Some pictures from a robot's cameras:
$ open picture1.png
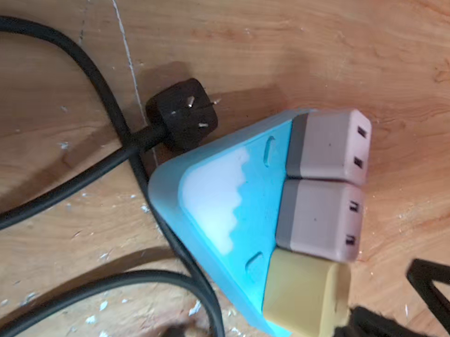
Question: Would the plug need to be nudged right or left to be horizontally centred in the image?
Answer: Left

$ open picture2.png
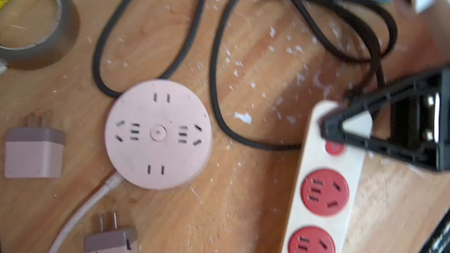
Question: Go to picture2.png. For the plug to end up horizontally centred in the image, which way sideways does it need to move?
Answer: Right

